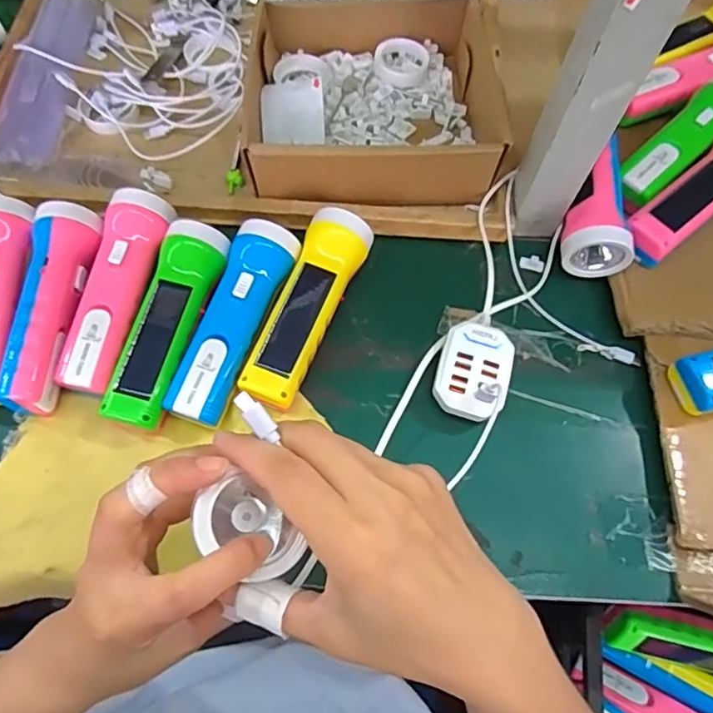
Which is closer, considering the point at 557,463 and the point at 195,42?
the point at 557,463

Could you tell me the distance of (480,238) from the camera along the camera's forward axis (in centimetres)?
48.9

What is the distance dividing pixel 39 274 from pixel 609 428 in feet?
1.473

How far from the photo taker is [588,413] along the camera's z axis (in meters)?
0.444

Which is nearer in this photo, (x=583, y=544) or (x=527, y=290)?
(x=583, y=544)

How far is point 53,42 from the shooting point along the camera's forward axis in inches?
21.01

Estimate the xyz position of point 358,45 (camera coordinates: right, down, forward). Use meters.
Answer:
(0.002, -0.312, 0.569)

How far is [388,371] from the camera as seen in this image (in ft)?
1.477

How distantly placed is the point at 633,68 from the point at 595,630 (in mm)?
409

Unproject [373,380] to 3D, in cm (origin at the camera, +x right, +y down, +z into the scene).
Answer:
(1.4, 1.9, 44.8)

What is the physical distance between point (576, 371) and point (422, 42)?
0.358 meters

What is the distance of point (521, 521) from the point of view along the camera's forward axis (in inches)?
16.34

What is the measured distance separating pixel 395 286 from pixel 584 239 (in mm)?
154

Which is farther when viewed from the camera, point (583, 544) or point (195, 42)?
point (195, 42)

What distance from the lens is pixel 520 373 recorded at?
456mm

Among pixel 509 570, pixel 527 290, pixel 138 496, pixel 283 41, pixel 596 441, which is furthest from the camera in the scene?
pixel 283 41

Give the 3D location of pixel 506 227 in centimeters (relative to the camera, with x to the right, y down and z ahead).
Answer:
(12.8, -11.0, 48.9)

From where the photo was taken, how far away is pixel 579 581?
392 mm

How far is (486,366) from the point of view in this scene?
0.429m

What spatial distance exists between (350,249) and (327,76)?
0.701ft

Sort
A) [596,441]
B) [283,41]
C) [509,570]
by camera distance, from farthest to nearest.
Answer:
[283,41]
[596,441]
[509,570]

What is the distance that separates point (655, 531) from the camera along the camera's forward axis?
41.2cm

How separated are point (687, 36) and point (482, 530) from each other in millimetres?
546
